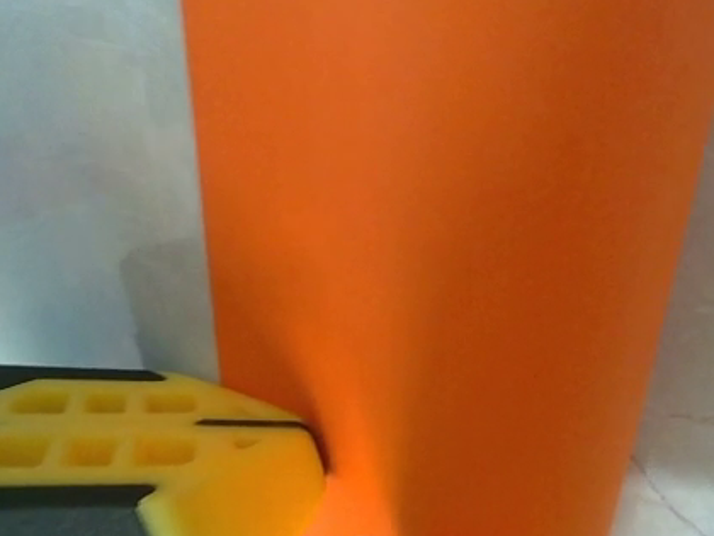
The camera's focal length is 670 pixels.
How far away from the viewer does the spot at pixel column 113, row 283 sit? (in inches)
The spot at pixel column 113, row 283 sits about 6.0 in away.
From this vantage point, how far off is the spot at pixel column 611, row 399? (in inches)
Roughly 3.7 in from the viewpoint.
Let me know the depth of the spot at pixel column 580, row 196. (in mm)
Estimated at 88 mm.
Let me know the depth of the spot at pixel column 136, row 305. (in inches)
Depth: 5.9 in.
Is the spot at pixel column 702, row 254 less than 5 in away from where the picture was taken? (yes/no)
yes
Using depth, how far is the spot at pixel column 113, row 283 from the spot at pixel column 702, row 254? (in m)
Looks like 0.121 m.
